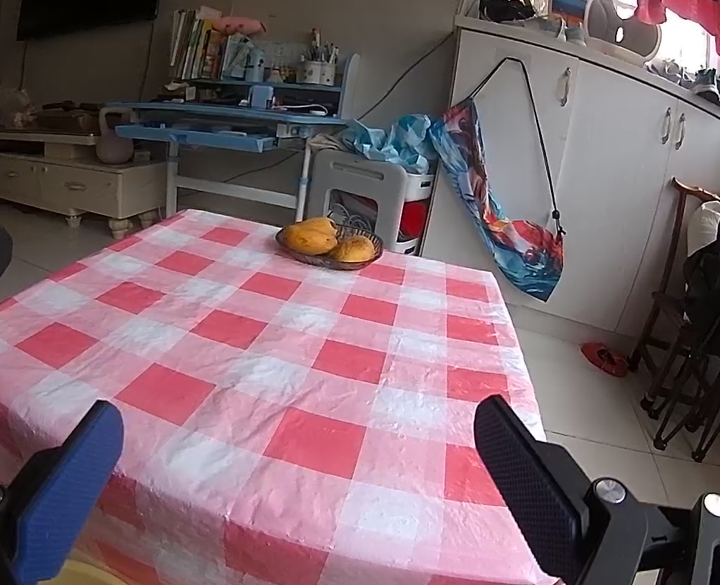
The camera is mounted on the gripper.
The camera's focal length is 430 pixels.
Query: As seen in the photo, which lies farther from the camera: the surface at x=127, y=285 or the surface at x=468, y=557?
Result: the surface at x=127, y=285
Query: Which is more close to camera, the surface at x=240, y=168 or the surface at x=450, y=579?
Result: the surface at x=450, y=579
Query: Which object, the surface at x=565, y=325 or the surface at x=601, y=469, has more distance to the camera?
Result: the surface at x=565, y=325
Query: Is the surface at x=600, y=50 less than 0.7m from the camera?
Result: nope
